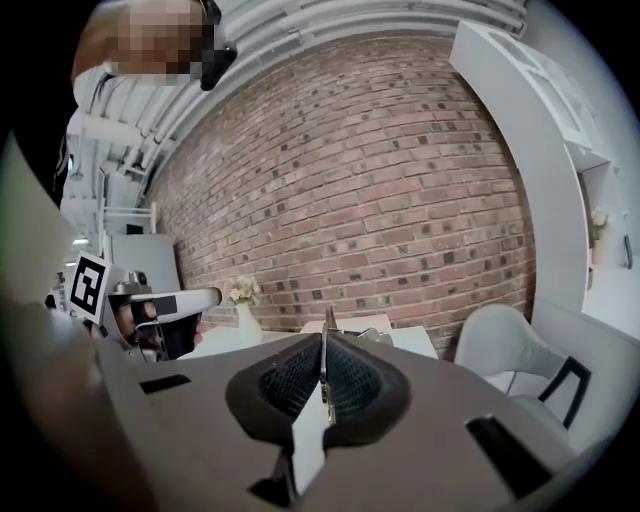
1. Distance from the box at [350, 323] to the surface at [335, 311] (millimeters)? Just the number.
98
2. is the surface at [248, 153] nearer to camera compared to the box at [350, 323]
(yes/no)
No
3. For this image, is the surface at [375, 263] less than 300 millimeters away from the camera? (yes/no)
No
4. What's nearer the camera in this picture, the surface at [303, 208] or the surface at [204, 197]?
surface at [303, 208]
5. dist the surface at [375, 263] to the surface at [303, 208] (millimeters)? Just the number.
382
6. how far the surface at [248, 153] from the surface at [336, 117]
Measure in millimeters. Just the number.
522
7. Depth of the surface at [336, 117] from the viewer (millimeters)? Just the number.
557
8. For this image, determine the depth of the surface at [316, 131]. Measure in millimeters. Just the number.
592
